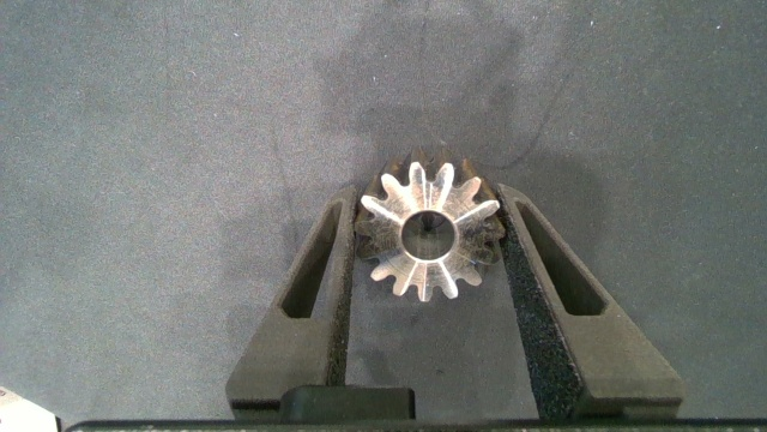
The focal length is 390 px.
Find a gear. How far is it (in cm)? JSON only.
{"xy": [429, 229], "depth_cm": 11.4}
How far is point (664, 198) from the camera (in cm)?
12.3
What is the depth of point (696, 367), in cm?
14.2
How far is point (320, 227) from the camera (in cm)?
10.0
